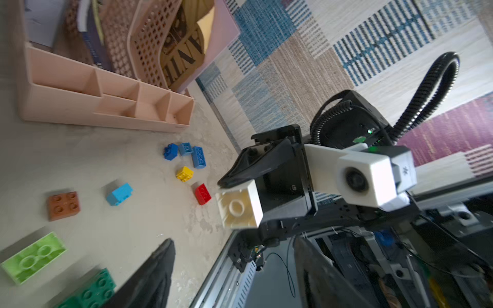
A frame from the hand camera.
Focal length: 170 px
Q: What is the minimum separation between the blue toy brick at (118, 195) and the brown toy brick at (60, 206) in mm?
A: 42 millimeters
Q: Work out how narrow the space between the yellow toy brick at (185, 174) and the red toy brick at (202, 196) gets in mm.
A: 32 millimeters
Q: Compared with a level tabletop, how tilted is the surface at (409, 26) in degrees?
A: 87°
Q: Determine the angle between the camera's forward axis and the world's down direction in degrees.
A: 64°
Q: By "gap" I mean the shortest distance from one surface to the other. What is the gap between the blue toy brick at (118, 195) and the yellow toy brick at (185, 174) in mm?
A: 132 millimeters
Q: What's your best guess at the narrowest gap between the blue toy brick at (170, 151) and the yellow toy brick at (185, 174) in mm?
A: 33 millimeters
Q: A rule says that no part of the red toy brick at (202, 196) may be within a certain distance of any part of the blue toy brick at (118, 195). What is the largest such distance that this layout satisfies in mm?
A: 169 millimeters
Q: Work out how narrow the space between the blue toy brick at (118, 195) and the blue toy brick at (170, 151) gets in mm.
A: 131 millimeters
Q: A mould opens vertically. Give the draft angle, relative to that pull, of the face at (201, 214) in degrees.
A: 90°
